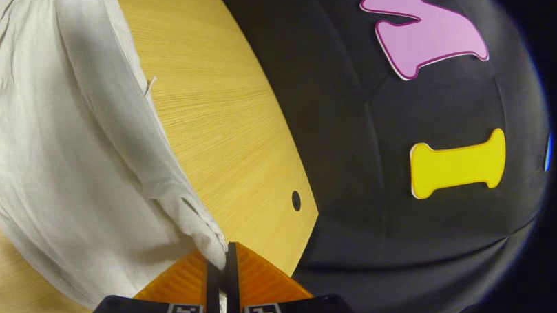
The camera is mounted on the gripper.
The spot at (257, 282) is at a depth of 9 centimetres.
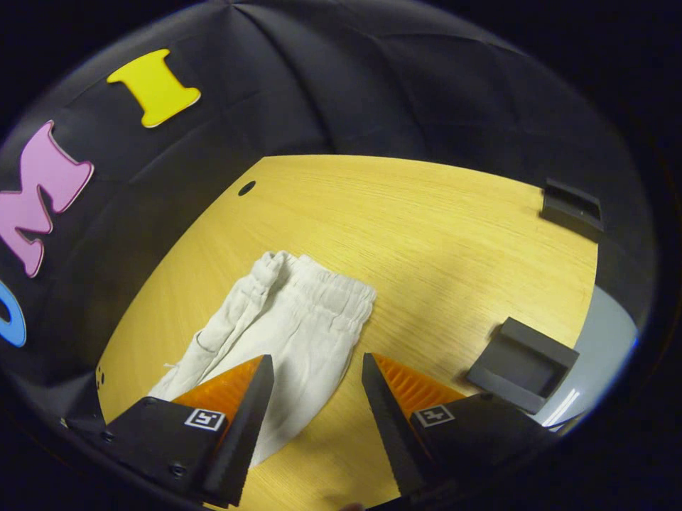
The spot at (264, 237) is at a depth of 33 centimetres.
